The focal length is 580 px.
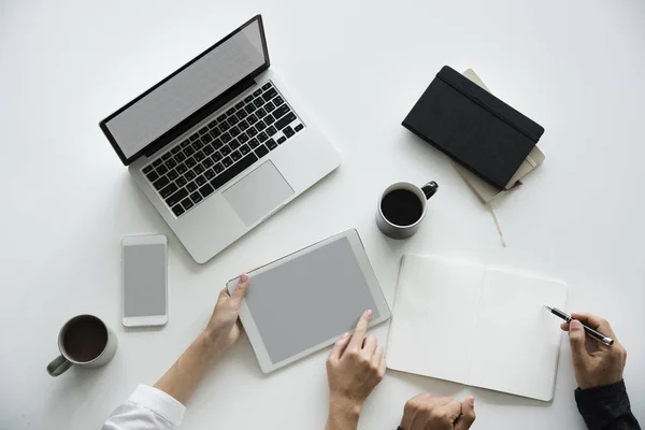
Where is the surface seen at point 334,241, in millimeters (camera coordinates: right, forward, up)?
(25, 1165, -53)

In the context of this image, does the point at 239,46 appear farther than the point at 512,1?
No

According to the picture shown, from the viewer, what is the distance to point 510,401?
114 centimetres

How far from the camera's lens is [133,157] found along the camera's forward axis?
114cm

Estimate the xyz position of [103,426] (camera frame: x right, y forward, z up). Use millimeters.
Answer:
(-392, 1042, -379)

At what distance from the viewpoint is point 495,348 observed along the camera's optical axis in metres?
1.14

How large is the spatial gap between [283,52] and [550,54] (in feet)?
1.92

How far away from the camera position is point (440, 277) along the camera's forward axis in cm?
117

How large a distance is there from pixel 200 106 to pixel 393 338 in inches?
23.5

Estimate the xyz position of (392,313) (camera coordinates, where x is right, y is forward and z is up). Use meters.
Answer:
(0.14, 1.16, -0.20)

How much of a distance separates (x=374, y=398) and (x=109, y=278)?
580 millimetres

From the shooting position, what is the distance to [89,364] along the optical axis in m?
1.09

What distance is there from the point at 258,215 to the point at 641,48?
2.98 ft

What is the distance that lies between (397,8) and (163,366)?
91 cm

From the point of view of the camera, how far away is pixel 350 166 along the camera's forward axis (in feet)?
3.99

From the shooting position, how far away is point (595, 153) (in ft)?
4.05

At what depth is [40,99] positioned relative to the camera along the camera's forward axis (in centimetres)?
123

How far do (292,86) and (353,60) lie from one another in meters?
0.14

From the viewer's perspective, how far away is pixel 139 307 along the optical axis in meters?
1.15
